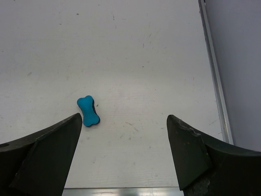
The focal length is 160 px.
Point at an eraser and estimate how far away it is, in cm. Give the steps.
Pixel: (89, 111)
Opposite edges: (83, 97), (93, 125)
Apparent size = sqrt((93 - 83)^2 + (125 - 97)^2) = 30 px
True size: about 7.2 cm
Distance = focal length * true size / apparent size = 160 * 7.2 / 30 = 38.4 cm
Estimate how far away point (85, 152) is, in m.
0.371
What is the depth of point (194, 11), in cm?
51.1
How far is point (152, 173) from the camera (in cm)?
36.3
